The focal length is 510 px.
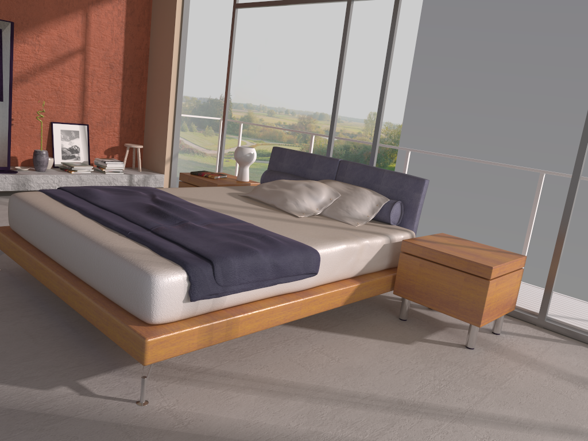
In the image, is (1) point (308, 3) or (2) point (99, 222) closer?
(2) point (99, 222)

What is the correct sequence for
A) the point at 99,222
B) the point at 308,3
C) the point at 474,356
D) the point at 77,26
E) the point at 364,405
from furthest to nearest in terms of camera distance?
the point at 77,26 > the point at 308,3 > the point at 474,356 > the point at 99,222 > the point at 364,405

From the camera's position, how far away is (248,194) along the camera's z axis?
4163mm

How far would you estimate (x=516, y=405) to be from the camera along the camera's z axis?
8.51 feet

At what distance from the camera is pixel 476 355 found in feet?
10.2

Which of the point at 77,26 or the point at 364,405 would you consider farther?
the point at 77,26

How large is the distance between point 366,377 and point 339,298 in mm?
555

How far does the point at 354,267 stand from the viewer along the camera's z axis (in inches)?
128

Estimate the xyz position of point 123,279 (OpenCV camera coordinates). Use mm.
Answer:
(-778, 271, 2319)

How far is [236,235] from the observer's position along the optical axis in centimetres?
283

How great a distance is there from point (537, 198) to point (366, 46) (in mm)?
20369

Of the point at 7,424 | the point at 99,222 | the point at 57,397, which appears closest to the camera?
the point at 7,424

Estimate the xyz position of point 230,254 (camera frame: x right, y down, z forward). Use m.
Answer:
(-0.31, 0.17, 2.50)

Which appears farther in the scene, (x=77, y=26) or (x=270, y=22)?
(x=270, y=22)

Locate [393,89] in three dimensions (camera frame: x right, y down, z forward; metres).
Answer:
(4.65, -6.13, 23.79)

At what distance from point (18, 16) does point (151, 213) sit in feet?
13.4

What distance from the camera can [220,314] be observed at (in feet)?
8.13

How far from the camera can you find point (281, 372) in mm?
2623

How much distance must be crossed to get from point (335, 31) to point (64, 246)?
22.2m

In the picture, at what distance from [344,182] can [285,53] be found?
20.1m

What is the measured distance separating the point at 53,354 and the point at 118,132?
4.84m

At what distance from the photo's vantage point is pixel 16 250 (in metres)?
3.14

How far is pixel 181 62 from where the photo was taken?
21.6 ft
